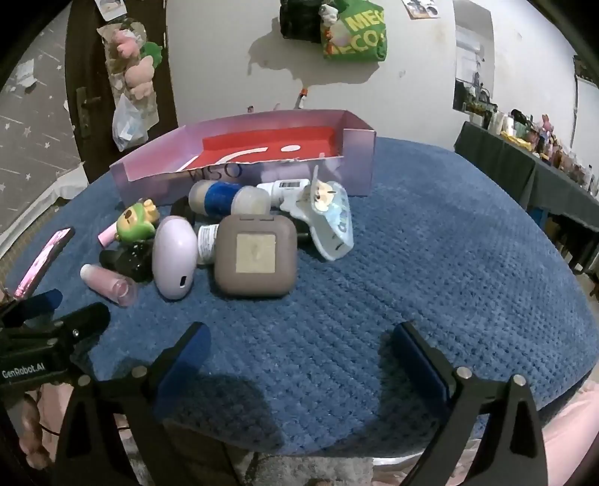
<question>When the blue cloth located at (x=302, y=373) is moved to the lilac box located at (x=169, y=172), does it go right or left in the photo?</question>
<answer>Left</answer>
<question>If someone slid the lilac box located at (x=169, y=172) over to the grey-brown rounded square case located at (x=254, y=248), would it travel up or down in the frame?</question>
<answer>Down</answer>
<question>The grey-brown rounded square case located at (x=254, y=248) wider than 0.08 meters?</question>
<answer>No</answer>
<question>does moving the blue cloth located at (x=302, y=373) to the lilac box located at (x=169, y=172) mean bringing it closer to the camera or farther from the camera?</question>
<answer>Farther</answer>
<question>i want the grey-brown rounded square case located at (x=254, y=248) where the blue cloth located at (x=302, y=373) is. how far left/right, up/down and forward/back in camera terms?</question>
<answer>0.027 meters right, 0.062 meters down, 0.028 meters back</answer>
